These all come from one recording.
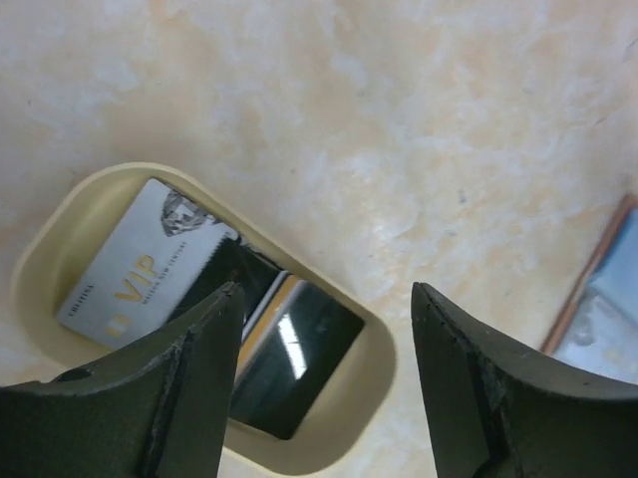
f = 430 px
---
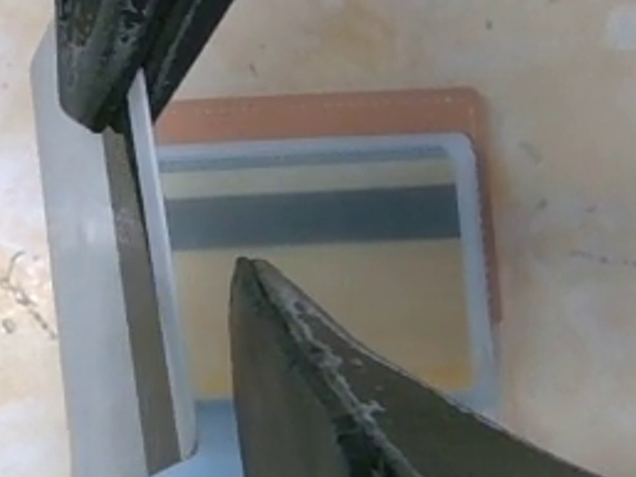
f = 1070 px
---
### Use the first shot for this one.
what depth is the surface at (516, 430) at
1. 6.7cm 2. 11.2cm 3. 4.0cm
1

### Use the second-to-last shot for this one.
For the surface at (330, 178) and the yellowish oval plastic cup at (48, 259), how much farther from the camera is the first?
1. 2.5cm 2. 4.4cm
2

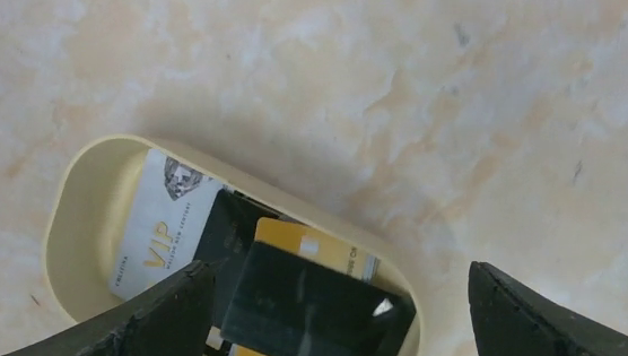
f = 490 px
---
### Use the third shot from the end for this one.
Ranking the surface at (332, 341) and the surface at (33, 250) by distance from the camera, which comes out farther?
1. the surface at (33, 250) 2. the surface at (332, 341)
2

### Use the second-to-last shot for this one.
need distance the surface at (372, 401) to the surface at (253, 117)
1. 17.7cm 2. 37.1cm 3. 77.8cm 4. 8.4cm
1

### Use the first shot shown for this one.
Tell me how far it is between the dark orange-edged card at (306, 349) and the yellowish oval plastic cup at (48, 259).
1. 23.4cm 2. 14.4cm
2

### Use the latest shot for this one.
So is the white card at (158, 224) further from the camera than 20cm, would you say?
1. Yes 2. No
1

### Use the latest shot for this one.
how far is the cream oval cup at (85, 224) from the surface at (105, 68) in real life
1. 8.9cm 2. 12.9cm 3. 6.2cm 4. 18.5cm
1

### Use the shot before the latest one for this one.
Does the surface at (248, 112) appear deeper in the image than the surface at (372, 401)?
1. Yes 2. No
1

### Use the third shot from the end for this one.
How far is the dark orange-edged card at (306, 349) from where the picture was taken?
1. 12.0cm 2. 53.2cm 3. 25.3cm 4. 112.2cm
3

